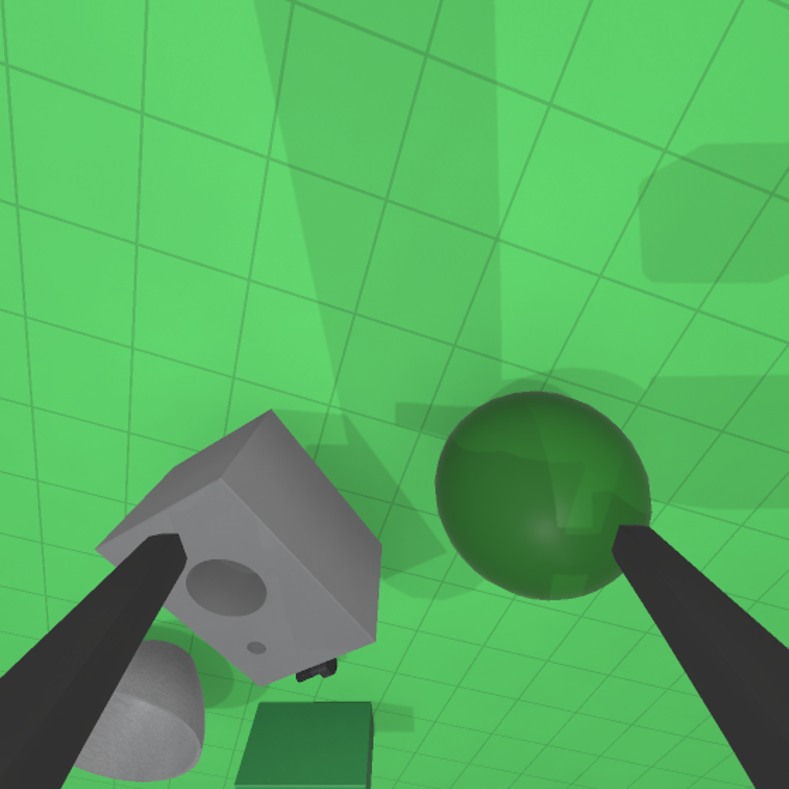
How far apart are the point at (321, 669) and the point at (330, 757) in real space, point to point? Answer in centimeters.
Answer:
Approximately 5.1 centimetres
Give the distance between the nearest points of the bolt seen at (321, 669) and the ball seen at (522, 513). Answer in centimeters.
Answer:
Approximately 13.0 centimetres
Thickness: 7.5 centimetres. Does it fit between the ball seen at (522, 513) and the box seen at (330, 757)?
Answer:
Yes
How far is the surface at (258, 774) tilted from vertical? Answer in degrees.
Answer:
Approximately 0 deg
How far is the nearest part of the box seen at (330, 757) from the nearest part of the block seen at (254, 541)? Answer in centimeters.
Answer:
Approximately 10.0 centimetres
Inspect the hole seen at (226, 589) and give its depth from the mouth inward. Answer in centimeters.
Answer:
Approximately 1.9 centimetres
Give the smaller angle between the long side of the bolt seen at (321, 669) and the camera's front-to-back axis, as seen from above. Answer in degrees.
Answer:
Approximately 53 deg
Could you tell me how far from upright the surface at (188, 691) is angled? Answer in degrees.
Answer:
Approximately 27 deg
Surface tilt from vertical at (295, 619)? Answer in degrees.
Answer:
Approximately 90 deg
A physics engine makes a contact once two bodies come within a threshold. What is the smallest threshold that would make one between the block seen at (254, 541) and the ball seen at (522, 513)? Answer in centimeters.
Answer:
Approximately 4.4 centimetres
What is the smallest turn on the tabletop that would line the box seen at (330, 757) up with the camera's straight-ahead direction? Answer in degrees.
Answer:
Approximately 85 deg
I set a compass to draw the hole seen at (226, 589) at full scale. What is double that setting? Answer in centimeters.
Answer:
Approximately 2.8 centimetres
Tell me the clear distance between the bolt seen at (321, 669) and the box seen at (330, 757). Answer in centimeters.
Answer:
Approximately 3.2 centimetres
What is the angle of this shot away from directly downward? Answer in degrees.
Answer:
Approximately 23 deg
